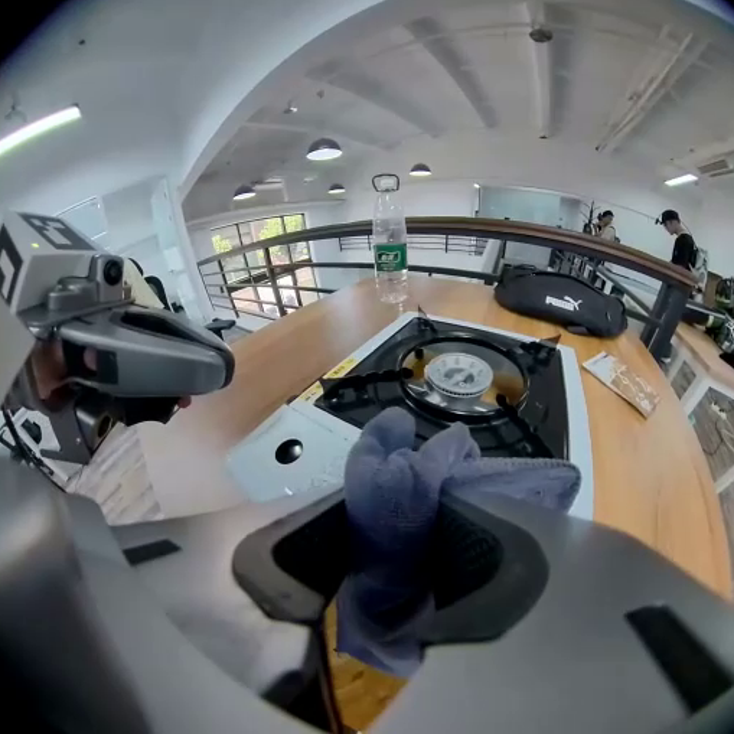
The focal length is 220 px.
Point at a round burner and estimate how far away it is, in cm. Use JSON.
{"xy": [459, 377], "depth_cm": 22.3}
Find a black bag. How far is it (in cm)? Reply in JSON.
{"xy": [567, 302], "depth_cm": 44.2}
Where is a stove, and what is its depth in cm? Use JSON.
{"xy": [509, 387], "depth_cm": 19.4}
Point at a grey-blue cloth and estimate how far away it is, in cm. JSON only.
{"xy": [394, 486], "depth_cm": 7.4}
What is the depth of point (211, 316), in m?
2.749
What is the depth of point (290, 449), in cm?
15.2
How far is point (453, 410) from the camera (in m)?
0.172
